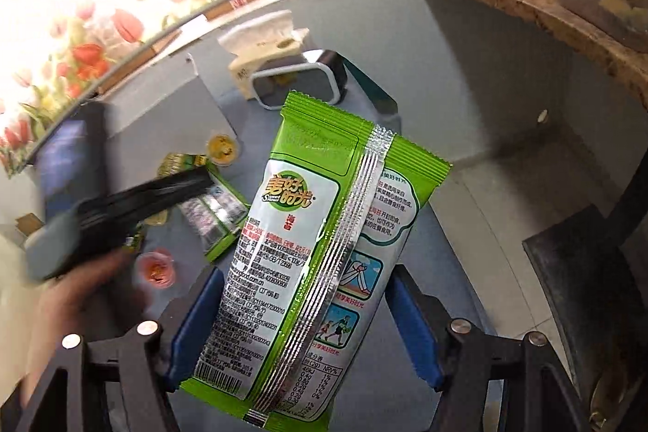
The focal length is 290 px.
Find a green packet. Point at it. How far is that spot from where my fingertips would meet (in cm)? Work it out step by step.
Where the fingertips would meet: at (304, 273), depth ≈ 12.9 cm
Green packet: at (344, 190), depth ≈ 10.7 cm
Forward = object depth − fingertip depth = 10.7 − 12.9 = -2.2 cm
Right of the fingertips ≈ 1.5 cm
Down from the fingertips ≈ -3.8 cm
Distance = √(forward² + right² + down²) = √((-2.2)² + 1.5² + (-3.8)²) = 4.6 cm
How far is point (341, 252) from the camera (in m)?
0.102
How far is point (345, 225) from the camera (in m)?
0.104
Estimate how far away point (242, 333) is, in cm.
10.0
